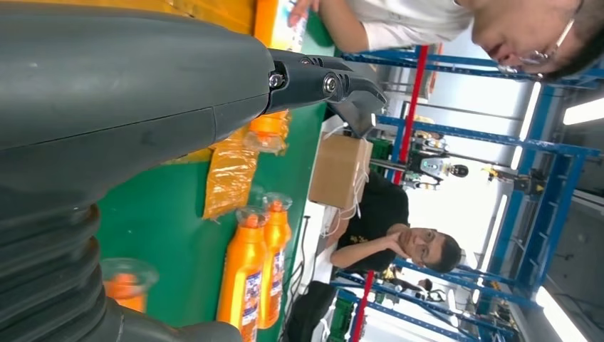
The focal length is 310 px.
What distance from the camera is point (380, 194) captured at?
1.455 metres

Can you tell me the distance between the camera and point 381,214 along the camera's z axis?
143.3 cm
